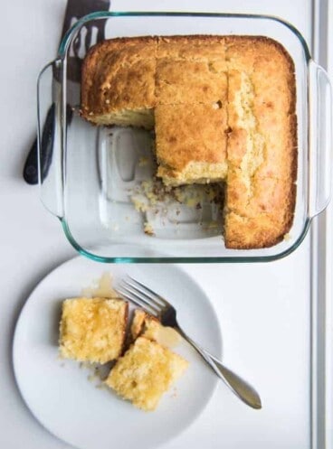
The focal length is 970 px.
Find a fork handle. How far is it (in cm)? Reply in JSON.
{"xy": [227, 376], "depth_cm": 90.3}
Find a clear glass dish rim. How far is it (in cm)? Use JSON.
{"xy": [177, 258], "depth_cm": 86.1}
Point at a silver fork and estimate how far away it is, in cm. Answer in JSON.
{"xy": [171, 321], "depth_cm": 90.3}
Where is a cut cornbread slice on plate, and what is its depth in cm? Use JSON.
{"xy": [146, 373], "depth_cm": 88.9}
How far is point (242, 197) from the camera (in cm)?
83.3
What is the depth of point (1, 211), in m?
0.903
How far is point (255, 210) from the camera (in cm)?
83.7
